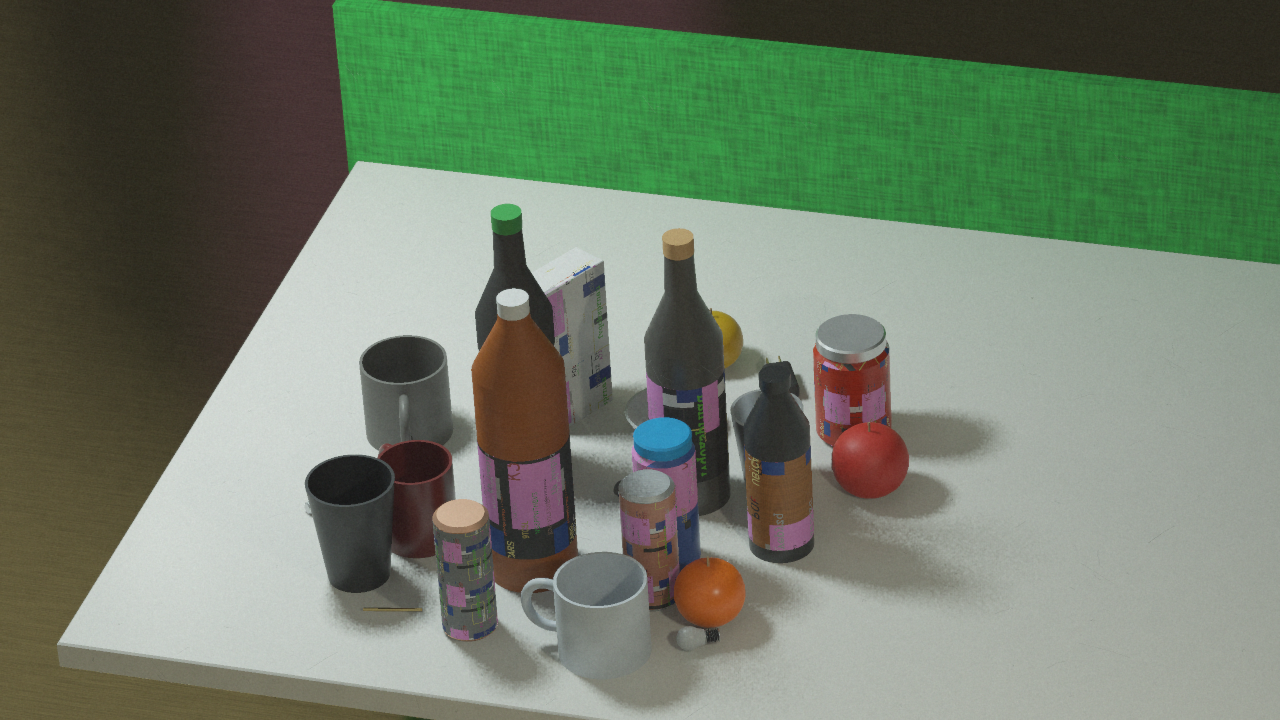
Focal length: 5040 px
Q1. Of the can at [651, 531] and point [349, 710], which sits deeper in the scene?
A1. point [349, 710]

Q2. From where this photo was taken, how far away is the bulb at [696, 637]?
A2. approximately 4.73 m

Q3. For this image, determine the depth of the jar at [850, 375].
A3. approximately 4.94 m

